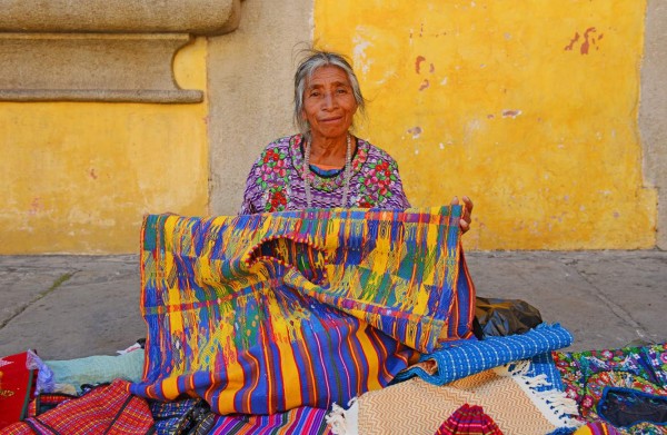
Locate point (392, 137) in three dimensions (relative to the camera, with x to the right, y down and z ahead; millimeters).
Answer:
(443, -596, 4883)

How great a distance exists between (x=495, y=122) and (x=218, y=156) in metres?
2.07

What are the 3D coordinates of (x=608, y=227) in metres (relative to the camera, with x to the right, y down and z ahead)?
(2.06, 0.08, 4.92)

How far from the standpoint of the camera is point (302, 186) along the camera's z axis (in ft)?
9.70

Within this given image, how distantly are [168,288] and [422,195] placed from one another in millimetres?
2800

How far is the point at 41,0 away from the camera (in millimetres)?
4387

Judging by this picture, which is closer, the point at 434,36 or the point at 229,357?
the point at 229,357

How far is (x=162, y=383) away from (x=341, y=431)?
0.65 meters

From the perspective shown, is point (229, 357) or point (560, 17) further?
point (560, 17)

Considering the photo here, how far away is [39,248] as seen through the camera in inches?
195

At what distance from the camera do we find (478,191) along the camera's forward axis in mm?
4938

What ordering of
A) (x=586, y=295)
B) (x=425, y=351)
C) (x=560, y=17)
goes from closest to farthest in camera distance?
(x=425, y=351)
(x=586, y=295)
(x=560, y=17)

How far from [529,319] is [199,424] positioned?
1.41 meters

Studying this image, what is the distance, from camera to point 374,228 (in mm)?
2451

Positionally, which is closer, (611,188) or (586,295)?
(586,295)

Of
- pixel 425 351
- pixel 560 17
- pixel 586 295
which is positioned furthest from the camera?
pixel 560 17

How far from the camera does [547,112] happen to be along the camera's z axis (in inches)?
190

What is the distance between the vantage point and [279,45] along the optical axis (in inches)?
189

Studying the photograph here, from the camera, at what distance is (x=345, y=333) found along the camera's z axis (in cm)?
228

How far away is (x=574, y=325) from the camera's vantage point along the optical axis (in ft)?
11.3

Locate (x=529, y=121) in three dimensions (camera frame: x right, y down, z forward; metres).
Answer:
(1.45, -0.71, 4.84)

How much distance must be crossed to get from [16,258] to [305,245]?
329 cm

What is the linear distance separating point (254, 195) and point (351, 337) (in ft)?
3.19
